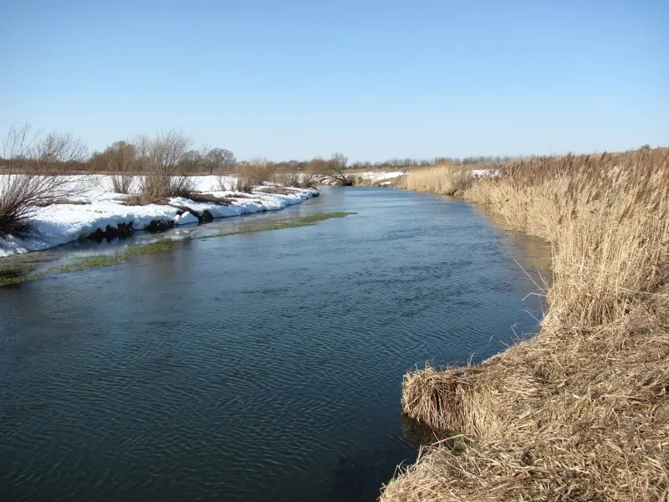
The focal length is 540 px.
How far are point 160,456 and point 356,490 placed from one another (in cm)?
179

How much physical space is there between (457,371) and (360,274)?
6188mm

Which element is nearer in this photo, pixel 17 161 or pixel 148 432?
pixel 148 432

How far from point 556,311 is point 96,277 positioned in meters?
9.30

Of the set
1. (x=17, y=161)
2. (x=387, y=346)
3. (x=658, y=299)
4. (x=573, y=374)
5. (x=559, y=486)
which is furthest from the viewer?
(x=17, y=161)

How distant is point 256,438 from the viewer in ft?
16.3

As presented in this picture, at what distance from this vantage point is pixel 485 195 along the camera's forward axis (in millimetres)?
29156

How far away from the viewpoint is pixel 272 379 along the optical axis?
6211 millimetres

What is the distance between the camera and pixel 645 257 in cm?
645

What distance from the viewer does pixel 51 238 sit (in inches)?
626

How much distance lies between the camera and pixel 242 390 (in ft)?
19.5

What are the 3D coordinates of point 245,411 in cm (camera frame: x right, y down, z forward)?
(-91, 164, 549)

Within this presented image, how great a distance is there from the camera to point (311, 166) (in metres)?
67.8

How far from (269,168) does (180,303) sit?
115 ft

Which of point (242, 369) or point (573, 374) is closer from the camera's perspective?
point (573, 374)

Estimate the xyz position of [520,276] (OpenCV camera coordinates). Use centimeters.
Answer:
(389, 53, 1121)

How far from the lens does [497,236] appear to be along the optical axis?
1692cm

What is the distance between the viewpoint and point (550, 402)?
13.9 feet

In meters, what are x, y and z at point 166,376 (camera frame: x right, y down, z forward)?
(-2.00, 1.49, 6.39)

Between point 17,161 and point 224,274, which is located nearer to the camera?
point 224,274

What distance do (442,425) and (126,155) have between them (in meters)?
23.1

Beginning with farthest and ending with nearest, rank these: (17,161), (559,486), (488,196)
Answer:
(488,196) > (17,161) > (559,486)

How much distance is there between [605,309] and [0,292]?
1041 centimetres
